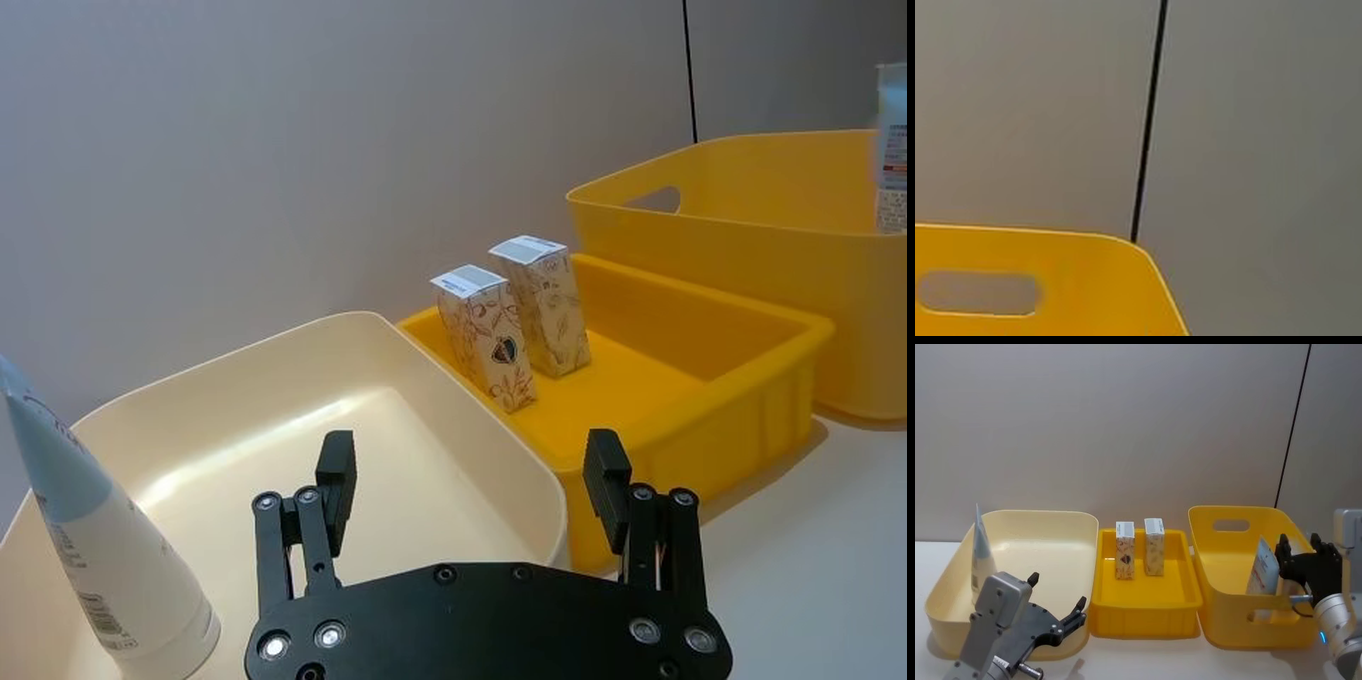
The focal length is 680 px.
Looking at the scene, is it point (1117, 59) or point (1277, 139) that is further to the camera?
point (1277, 139)

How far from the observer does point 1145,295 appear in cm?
38.6

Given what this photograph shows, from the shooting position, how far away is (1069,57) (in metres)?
0.406

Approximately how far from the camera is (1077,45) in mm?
404

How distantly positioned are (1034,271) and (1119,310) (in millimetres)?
58

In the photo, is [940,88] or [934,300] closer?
[940,88]

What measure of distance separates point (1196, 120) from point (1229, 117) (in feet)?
0.066

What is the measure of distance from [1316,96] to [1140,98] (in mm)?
108

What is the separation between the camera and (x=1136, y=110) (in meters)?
0.423

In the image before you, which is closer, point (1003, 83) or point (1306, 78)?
point (1003, 83)

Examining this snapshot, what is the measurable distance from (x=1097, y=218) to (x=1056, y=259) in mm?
45

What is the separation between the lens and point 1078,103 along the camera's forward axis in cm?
41.5

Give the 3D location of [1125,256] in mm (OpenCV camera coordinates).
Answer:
(-9, 54, 409)

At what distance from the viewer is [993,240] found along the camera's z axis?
40.0 cm

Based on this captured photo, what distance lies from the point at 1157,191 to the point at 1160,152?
0.087 feet

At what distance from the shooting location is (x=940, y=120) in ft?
1.326

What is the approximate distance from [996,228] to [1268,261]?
0.616 ft

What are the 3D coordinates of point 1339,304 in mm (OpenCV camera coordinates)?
(139, 96, 487)

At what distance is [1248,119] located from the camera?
43.4cm

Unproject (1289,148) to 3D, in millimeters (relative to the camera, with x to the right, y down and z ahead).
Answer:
(93, -11, 444)

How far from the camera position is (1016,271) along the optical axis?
1.330 feet
